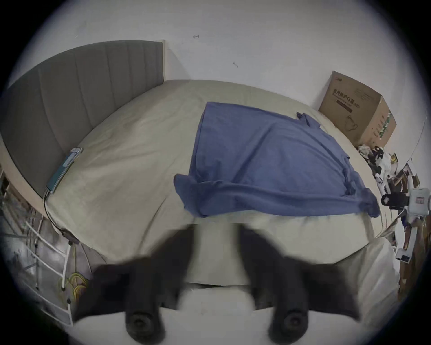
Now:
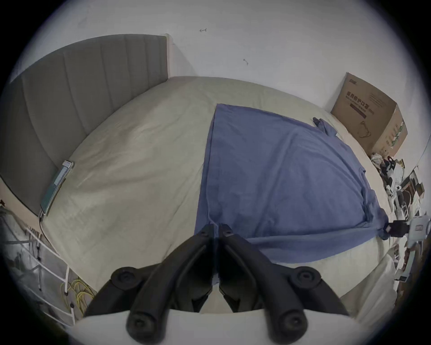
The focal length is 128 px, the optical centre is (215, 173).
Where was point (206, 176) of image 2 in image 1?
[196, 151]
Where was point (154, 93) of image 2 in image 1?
[151, 94]
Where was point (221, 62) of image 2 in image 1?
[213, 65]
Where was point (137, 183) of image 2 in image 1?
[140, 157]
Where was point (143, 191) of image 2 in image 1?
[145, 162]
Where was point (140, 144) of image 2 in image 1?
[143, 132]
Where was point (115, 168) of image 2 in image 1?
[122, 149]
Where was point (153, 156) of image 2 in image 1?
[154, 139]
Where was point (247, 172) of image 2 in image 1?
[228, 148]
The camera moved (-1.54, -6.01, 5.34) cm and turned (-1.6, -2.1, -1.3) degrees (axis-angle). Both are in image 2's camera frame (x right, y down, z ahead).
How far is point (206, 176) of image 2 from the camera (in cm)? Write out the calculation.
In image 1: (196, 151)
Lens distortion: small
Without the rotation = (196, 151) rotated by (1.6, 2.1, 1.3) degrees = (201, 147)
Parallax in y = 147 − 176 = -29 px
Pixels from centre = 147 − 173 = -26 px
Depth = (focal length × move down − pixels from centre × move ahead) ÷ parallax = (128 × (-6.01) − (-26) × 5.34) ÷ (-29) = (-769.28 − (-138.84)) ÷ (-29) = -630.44 ÷ (-29) = 21.7 cm
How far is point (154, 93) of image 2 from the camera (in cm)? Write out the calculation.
In image 1: (151, 94)
Lens distortion: too large to triangulate
Estimated depth ≈ 49.7 cm
